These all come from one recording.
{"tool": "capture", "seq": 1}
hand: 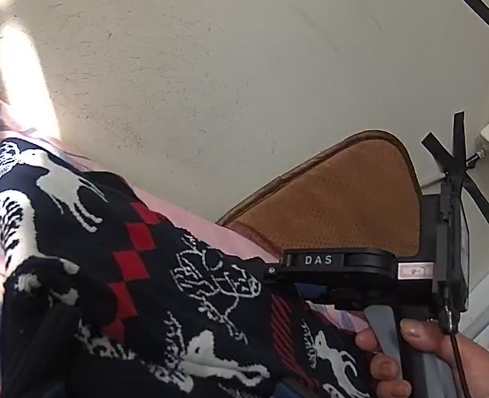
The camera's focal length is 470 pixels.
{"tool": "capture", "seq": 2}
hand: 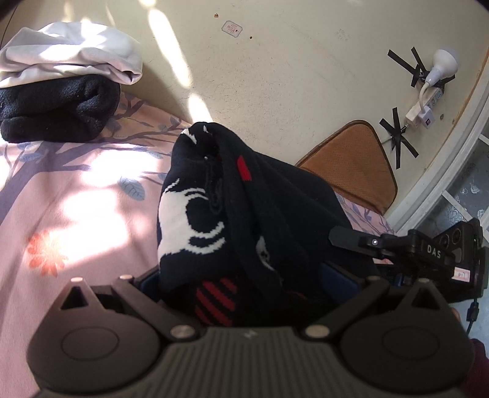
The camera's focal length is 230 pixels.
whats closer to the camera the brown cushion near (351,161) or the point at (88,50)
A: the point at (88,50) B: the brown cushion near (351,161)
A
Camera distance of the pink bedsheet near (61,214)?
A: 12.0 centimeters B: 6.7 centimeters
A
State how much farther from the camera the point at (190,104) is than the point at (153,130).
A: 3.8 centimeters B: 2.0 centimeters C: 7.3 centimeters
C
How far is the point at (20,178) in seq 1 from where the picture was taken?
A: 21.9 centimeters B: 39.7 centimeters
A
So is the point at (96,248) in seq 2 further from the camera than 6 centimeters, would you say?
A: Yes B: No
A
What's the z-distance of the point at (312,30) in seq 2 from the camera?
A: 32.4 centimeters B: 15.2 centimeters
A
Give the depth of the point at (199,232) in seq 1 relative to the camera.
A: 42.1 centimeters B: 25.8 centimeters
A
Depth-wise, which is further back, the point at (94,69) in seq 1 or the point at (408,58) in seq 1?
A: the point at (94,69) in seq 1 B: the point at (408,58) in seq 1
B
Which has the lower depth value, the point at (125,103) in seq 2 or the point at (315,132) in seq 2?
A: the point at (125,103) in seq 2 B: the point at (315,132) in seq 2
A
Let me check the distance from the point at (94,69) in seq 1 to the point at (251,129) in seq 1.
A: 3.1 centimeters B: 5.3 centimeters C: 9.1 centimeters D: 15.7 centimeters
D
